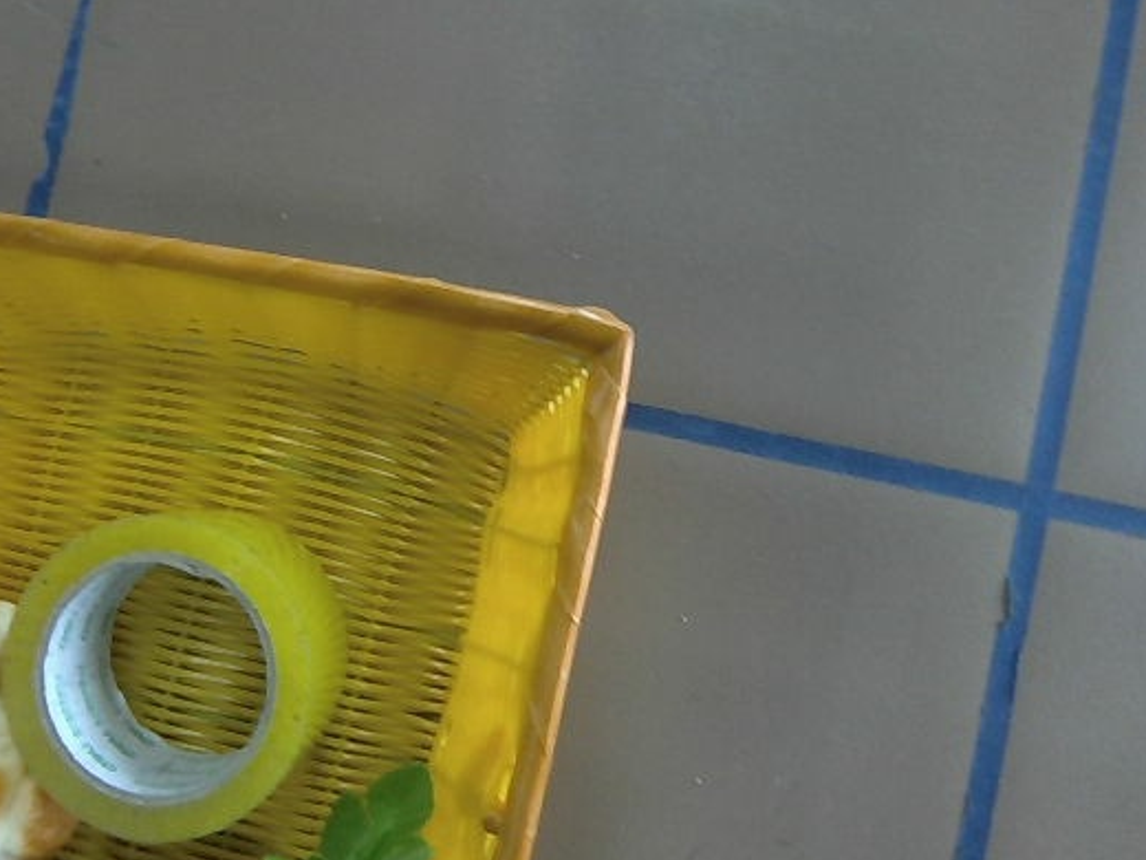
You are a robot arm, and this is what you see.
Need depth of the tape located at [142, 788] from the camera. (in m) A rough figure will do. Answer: 0.34 m.
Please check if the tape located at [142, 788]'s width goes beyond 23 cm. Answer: No
